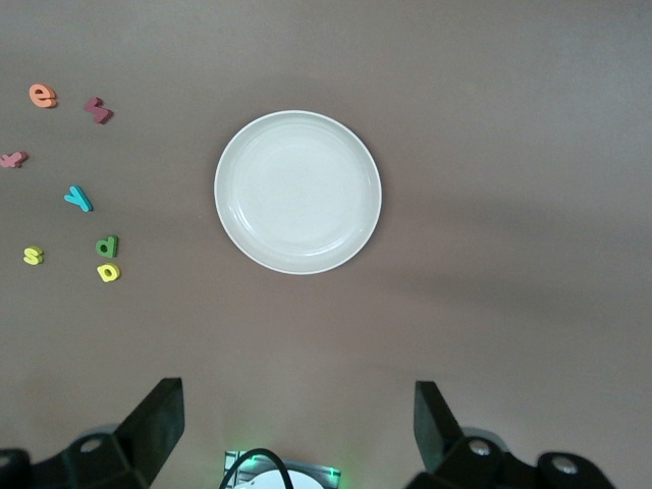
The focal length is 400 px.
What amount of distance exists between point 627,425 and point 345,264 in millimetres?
492

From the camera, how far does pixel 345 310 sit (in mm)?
547

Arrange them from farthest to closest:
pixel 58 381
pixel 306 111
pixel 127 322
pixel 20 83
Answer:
pixel 58 381 > pixel 127 322 > pixel 20 83 > pixel 306 111

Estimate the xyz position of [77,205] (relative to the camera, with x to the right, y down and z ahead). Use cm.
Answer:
(-33.2, -5.4, 51.8)

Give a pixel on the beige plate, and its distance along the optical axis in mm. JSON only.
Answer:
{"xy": [297, 191], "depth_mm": 486}

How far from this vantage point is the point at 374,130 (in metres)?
0.459

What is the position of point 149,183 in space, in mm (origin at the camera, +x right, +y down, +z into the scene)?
(-229, -79, 501)

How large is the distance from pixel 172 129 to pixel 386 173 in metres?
0.264

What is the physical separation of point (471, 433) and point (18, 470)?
25.00 inches

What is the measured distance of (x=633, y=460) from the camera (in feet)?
1.992

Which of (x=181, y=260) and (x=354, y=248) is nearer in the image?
(x=354, y=248)

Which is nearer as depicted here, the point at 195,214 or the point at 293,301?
the point at 195,214

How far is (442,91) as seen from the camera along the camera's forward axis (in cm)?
43.9

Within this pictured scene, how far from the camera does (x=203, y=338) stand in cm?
58.1

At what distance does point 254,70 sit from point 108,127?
0.195m

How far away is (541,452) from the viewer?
61.4 centimetres

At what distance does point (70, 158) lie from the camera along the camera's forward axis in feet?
1.623

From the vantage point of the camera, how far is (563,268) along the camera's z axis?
504 millimetres
